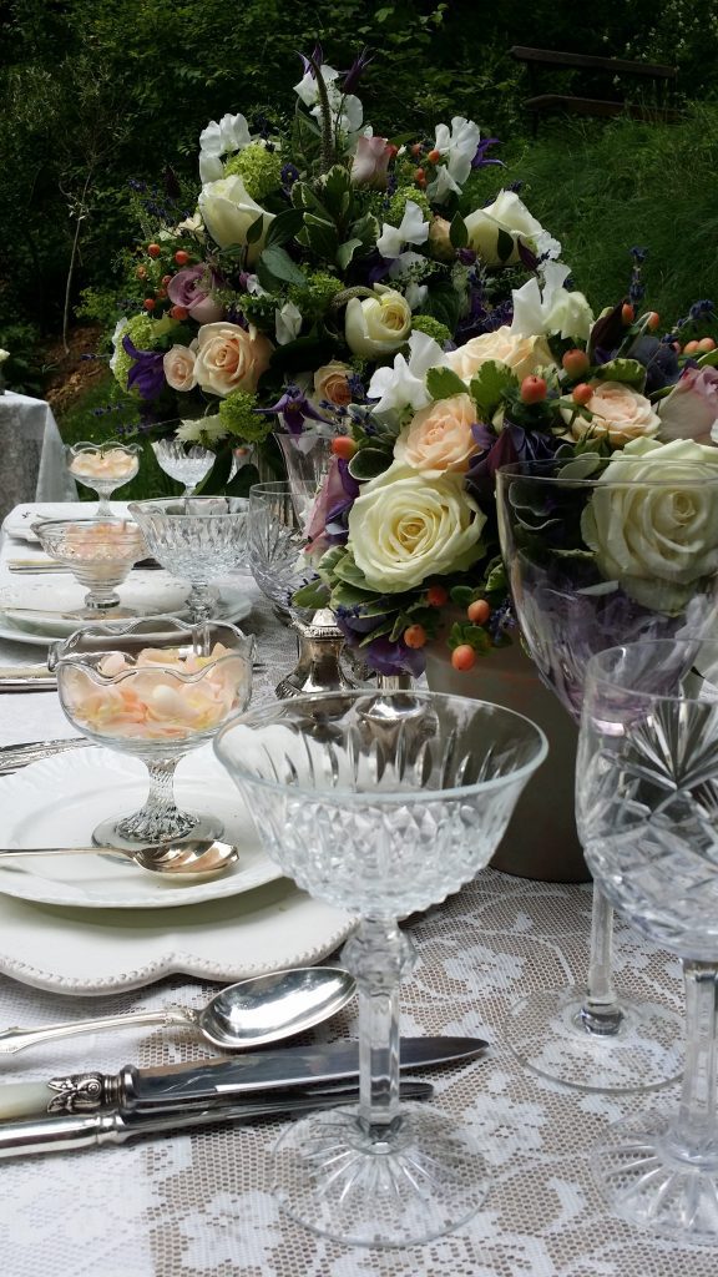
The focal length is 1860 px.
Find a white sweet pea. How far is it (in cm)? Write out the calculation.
Location: (406, 375)
Edges: (377, 412), (436, 341)
Apparent span = √((436 − 377)² + (412 − 341)²) = 92 px
True span ≈ 3.9 cm
Distance = focal length × true span ÷ apparent span = 1860 × 3.9 ÷ 92 = 78.8 cm
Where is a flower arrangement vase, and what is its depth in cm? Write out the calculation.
Location: (552, 781)
Edges: (491, 652), (567, 881)
Apparent span = √((567 − 491)² + (881 − 652)²) = 241 px
True span ≈ 10.0 cm
Distance = focal length × true span ÷ apparent span = 1860 × 10.0 ÷ 241 = 77.2 cm
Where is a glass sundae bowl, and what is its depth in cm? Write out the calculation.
Location: (155, 708)
Edges: (150, 844), (155, 617)
Apparent span = √((155 − 150)² + (844 − 617)²) = 227 px
True span ≈ 9.8 cm
Distance = focal length × true span ÷ apparent span = 1860 × 9.8 ÷ 227 = 80.3 cm
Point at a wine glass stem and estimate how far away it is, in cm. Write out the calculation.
Location: (377, 1018)
Edges: (377, 1137), (379, 920)
Apparent span = √((379 − 377)² + (1137 − 920)²) = 217 px
True span ≈ 7.0 cm
Distance = focal length × true span ÷ apparent span = 1860 × 7.0 ÷ 217 = 60.0 cm
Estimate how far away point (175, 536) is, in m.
1.068
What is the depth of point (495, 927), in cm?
74.1
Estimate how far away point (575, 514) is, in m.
0.697
